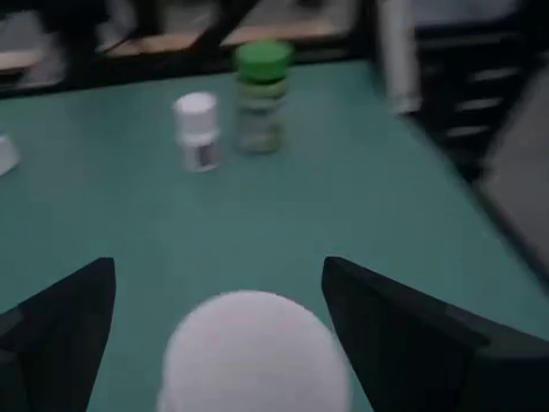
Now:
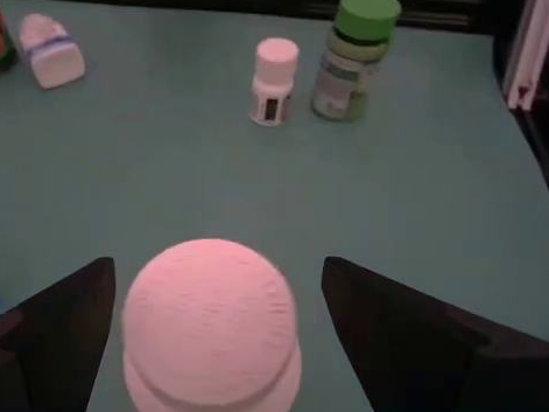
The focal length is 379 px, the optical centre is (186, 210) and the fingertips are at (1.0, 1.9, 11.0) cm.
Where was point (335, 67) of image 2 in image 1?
[249, 108]
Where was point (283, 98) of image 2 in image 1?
[213, 144]
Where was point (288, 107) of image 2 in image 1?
[219, 151]
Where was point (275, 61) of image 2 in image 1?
[197, 114]
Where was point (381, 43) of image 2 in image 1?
[282, 80]
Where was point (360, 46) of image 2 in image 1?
[266, 85]
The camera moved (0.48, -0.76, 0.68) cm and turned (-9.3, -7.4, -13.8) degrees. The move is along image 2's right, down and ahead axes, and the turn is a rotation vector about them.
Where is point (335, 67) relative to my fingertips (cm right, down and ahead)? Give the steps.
Match in image 1: (249, 108)
Lens distortion: small
Corrected for the turn = (249, 108) rotated by (9.3, 7.4, 13.8) degrees = (338, 60)
Disparity in y = 60 - 67 = -7 px, too small to triangulate
Depth by eye ≈ 30.6 cm
Right of the camera ≈ 12.1 cm
Down from the camera ≈ -11.7 cm
From the fingertips = (right, down, depth) - fingertips = (12.1, -11.7, 30.6) - (1.0, 1.9, 11.0) = (11.1, -13.6, 19.6) cm
Would closing now pinch that exact spot? no
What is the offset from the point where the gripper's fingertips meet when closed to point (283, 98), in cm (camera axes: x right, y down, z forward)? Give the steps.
Match in image 1: (213, 144)
Lens distortion: small
Corrected for the turn = (213, 144) rotated by (9.3, 7.4, 13.8) degrees = (289, 92)
Disparity in x = 289 - 283 = 6 px, too small to triangulate
Depth by eye ≈ 31.9 cm
Right of the camera ≈ 8.3 cm
Down from the camera ≈ -9.5 cm
From the fingertips = (right, down, depth) - fingertips = (8.3, -9.5, 31.9) - (1.0, 1.9, 11.0) = (7.3, -11.4, 20.9) cm
Would closing now pinch that exact spot? no
